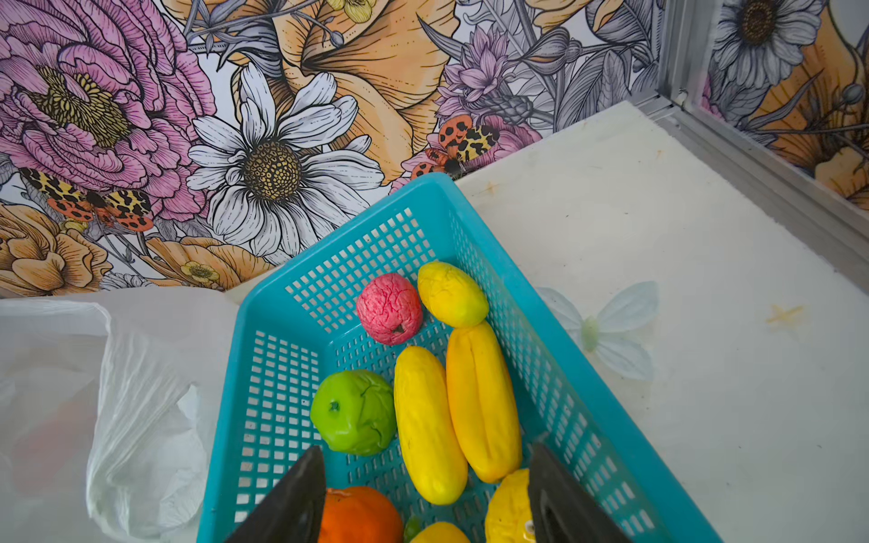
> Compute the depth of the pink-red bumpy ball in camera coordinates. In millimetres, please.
290 mm
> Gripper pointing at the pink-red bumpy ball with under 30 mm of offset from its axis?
no
